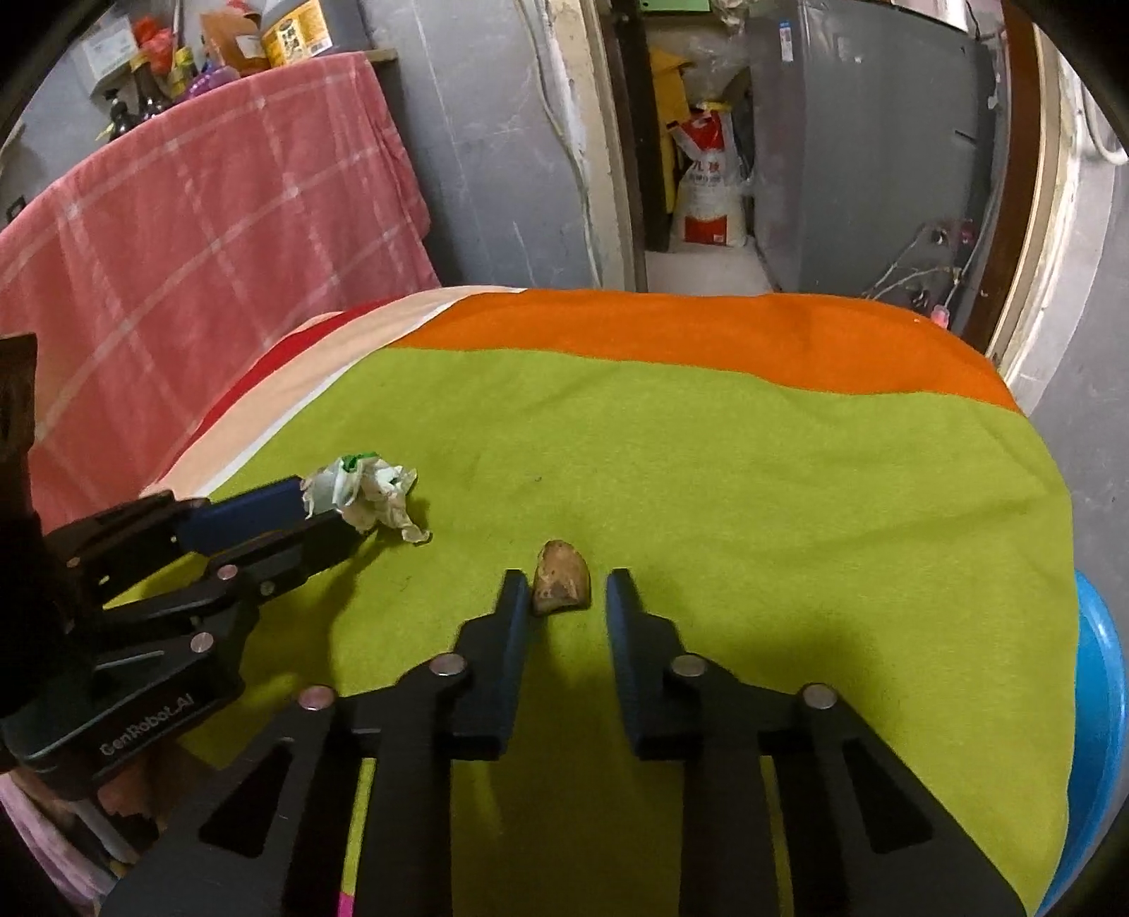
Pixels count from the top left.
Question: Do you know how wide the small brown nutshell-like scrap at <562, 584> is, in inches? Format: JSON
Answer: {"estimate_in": 0.6}

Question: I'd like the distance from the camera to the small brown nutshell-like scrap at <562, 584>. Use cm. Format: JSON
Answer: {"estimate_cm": 11.5}

